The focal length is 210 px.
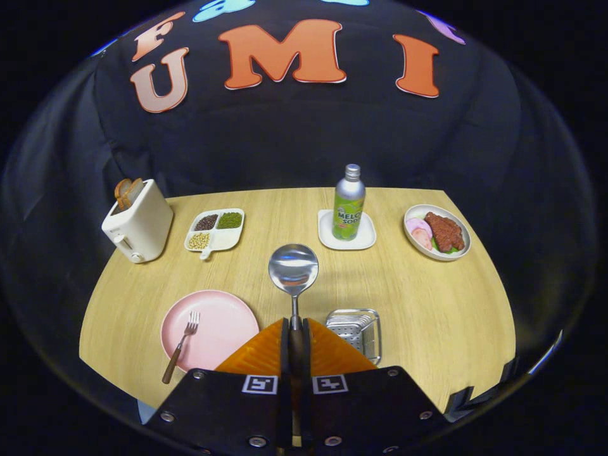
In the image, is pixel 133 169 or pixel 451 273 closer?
pixel 451 273

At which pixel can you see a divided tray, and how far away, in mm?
(216, 231), 506 mm

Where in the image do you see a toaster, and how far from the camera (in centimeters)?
(139, 221), 37.8 centimeters

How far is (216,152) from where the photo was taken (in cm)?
66.0

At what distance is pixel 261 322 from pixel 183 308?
0.541 feet

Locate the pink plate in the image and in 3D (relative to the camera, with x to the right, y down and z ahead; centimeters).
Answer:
(230,323), at (-13.3, 20.0, 32.6)

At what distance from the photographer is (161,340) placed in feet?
0.863

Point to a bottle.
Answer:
(349, 204)

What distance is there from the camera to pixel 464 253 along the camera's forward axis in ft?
1.219

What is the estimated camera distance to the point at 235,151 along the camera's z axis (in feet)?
2.139

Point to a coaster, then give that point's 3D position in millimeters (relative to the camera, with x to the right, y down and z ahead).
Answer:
[328, 237], at (57, 26, 485)

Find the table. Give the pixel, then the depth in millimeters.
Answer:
(424, 304), 329 millimeters

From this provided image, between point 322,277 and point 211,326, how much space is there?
245mm

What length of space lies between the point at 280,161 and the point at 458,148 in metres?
0.649

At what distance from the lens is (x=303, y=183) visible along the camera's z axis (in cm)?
74.4

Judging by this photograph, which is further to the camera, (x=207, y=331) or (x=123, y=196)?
(x=123, y=196)

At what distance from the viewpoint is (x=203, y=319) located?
13.01 inches

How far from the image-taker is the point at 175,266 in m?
0.439

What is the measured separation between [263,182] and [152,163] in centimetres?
54.1

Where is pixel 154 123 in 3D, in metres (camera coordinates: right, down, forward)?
(-0.563, -0.475, 0.538)

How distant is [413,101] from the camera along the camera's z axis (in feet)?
1.422

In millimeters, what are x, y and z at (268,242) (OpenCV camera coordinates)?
(-86, 39, 491)

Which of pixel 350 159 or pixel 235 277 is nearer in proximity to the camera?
pixel 235 277
